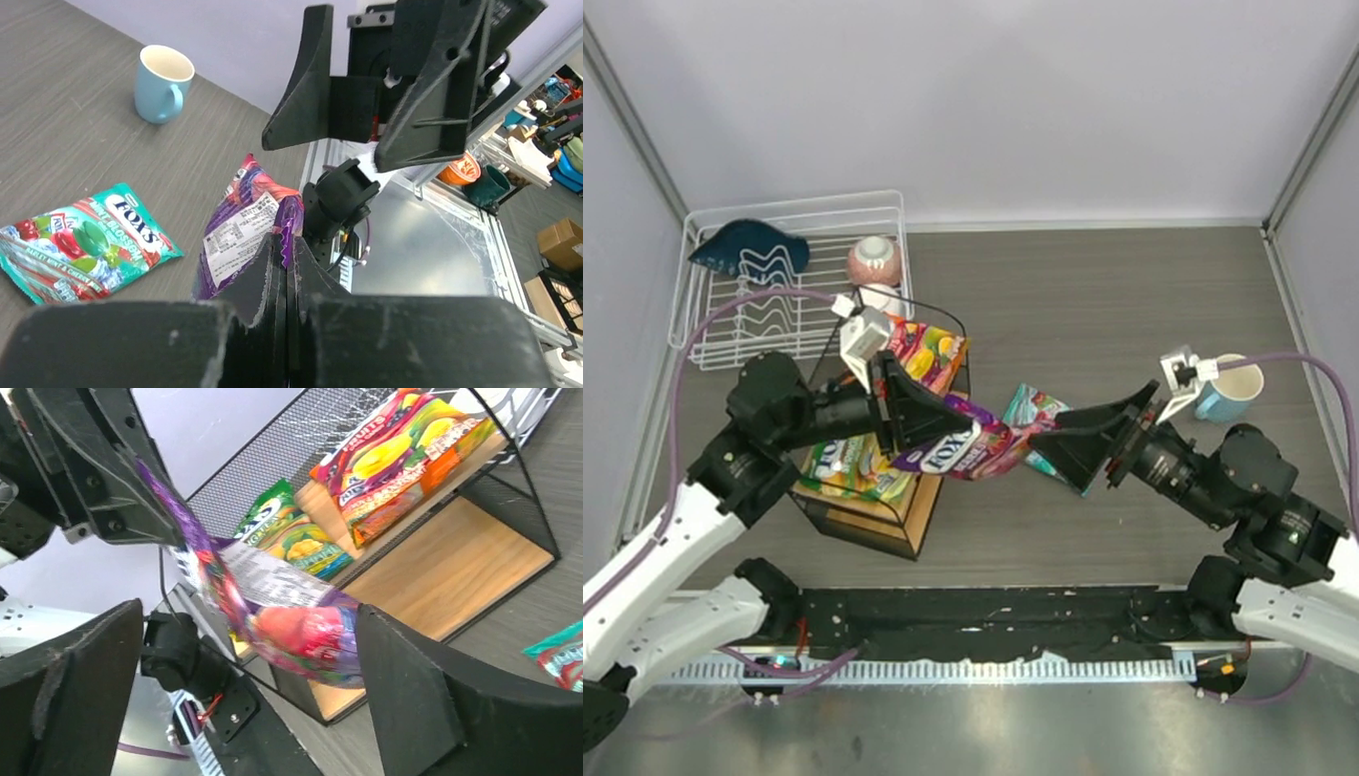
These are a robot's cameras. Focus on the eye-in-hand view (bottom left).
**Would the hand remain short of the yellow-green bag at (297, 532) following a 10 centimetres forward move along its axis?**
Yep.

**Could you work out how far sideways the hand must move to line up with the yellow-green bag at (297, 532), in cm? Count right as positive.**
+4.0

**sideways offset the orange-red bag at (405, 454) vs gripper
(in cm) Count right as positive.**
+12.0

